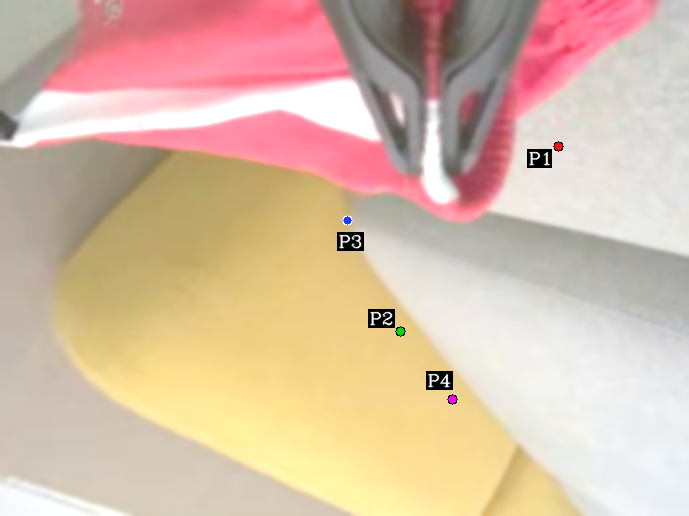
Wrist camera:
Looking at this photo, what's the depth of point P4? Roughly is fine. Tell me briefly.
Point P4 appears at a camera distance of 44 in.
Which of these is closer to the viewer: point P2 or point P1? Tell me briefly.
Between point P2 and point P1, the lens is nearest to point P1.
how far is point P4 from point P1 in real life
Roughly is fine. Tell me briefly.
The distance from point P1 to point P4 is 38 in.
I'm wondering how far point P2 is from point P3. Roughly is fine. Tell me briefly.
A straight line from point P3 to point P2 would be 10 in long.
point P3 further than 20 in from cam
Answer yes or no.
yes
